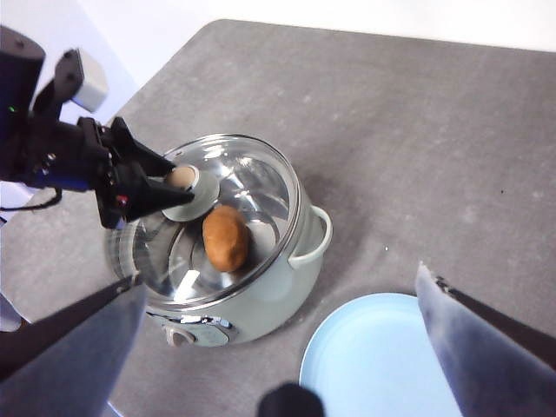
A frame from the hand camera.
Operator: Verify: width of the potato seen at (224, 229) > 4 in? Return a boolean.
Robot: False
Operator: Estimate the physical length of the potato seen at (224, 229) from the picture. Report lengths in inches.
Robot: About 3.3 in.
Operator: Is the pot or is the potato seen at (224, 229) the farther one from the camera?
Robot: The potato.
